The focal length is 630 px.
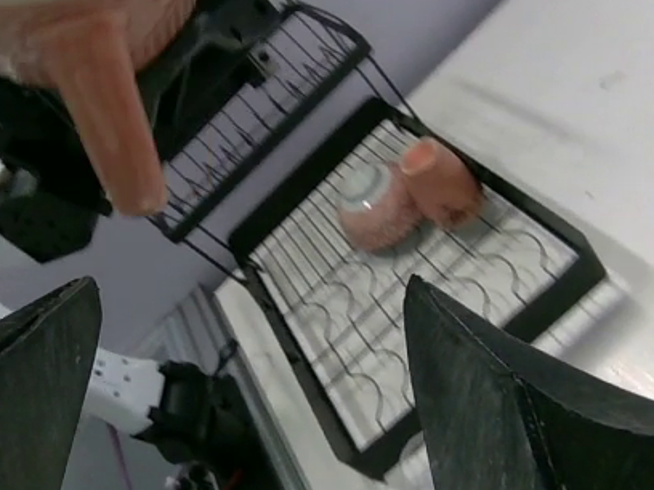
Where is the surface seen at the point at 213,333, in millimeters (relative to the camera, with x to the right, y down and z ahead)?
(-158, 123, 871)

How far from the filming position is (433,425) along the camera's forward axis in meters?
0.123

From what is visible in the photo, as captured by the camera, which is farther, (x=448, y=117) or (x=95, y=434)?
(x=95, y=434)

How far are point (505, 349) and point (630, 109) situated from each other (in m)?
0.657

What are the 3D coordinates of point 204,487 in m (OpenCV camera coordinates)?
(-0.140, 0.275, 0.716)

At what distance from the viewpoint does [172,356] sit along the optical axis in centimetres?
89.8

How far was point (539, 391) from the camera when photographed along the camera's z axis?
84 mm

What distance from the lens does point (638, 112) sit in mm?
663

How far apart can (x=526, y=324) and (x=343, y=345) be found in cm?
21.9

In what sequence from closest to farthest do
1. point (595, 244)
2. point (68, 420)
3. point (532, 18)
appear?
point (68, 420), point (595, 244), point (532, 18)

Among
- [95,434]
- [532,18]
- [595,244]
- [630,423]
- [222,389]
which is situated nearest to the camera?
[630,423]

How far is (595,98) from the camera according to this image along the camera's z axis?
70.5cm

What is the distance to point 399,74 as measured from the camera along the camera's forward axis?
3.037ft

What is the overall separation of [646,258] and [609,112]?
18.8 cm

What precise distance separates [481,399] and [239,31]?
202 mm

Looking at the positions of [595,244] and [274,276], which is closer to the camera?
[595,244]

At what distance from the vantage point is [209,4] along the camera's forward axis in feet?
0.813

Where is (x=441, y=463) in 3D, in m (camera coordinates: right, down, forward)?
(0.020, 0.039, 0.118)

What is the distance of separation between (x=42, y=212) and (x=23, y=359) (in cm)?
28.7

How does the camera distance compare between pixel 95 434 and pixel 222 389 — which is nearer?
pixel 222 389

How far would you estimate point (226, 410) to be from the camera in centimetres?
74.7

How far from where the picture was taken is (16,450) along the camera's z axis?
0.326 feet

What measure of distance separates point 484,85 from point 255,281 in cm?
39.0
